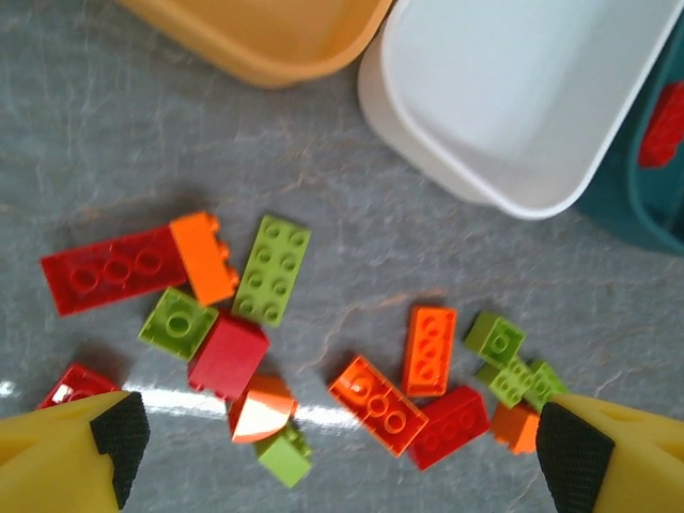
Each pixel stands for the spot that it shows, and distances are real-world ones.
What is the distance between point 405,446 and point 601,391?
22.9cm

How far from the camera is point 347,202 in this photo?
0.920 feet

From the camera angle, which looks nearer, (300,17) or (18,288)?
(18,288)

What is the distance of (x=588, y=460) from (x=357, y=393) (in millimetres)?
213

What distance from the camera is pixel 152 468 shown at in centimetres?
25.7

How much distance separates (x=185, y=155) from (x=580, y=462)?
0.23 m

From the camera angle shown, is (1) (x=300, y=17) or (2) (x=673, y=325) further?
(2) (x=673, y=325)

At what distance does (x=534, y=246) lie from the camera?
339 mm

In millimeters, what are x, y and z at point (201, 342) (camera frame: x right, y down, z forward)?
(-77, 48, 238)

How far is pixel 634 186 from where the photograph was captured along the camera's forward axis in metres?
0.28

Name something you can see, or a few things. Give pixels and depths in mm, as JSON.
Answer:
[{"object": "red brick", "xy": [228, 354], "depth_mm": 233}, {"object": "orange brick", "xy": [383, 405], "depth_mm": 279}]

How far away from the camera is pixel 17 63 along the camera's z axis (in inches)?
8.34

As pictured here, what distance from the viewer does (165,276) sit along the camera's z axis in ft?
0.75

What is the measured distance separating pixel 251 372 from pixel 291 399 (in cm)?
3.0

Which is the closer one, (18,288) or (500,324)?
(18,288)

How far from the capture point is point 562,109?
11.92 inches

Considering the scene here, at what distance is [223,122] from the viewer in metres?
0.25

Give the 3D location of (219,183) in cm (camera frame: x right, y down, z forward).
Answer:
(-7.0, -4.4, 25.2)
